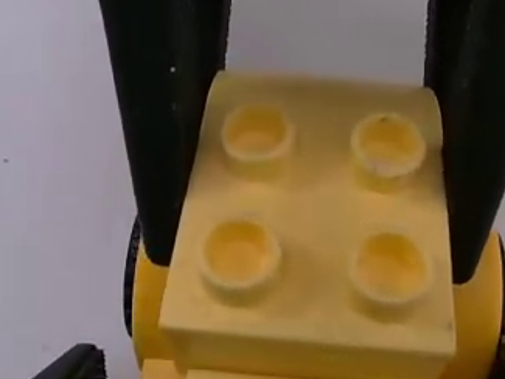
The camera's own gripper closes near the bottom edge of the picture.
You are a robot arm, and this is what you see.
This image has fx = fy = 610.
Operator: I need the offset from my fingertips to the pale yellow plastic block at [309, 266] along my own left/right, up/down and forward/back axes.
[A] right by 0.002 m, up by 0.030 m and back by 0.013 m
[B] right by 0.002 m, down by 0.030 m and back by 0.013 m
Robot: [A] right by 0.002 m, up by 0.030 m and back by 0.013 m
